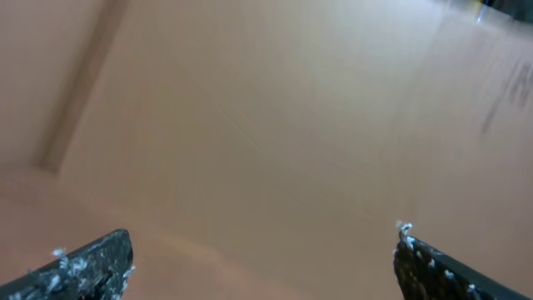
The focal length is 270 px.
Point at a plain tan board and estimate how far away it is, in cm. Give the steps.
Pixel: (258, 144)
Edges: (69, 149), (475, 149)
Apparent size = 475 − 69 = 406 px
Real size ≈ 96.5 cm
Distance = focal length × real size / apparent size = 270 × 96.5 / 406 = 64.2 cm
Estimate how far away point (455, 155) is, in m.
0.614
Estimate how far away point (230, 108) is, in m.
0.636
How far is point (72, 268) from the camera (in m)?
0.065
